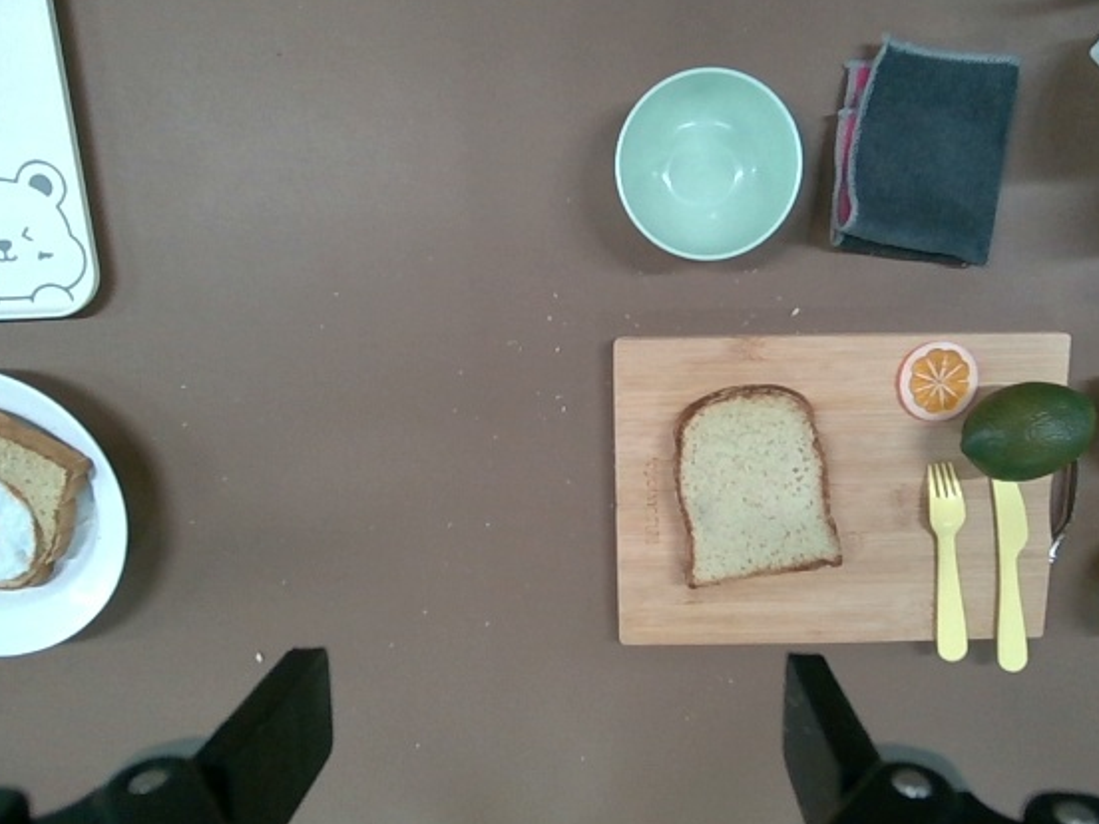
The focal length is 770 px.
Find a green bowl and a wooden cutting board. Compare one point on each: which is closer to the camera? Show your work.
Green bowl: at (709, 164), depth ≈ 53.1 cm
Wooden cutting board: at (851, 596), depth ≈ 58.7 cm
Depths: 53.1 < 58.7
Closer to the camera: green bowl
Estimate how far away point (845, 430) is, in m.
0.564
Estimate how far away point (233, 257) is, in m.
0.560
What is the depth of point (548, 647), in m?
0.613
